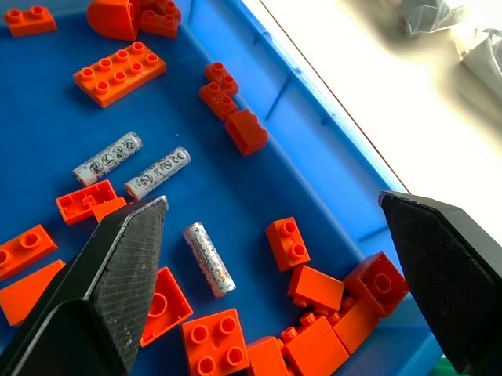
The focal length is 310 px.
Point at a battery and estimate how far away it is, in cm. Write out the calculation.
Position in the image: (212, 265)
Edge pixels: (190, 225), (226, 293)
Span in the image = sqrt((226 - 190)^2 + (293 - 225)^2) = 77 px
True span ≈ 4.4 cm
Distance = focal length * true span / span in the image = 310 * 4.4 / 77 = 17.7 cm
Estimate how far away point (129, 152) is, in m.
0.201
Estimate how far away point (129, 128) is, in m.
0.220
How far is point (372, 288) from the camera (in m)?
0.189
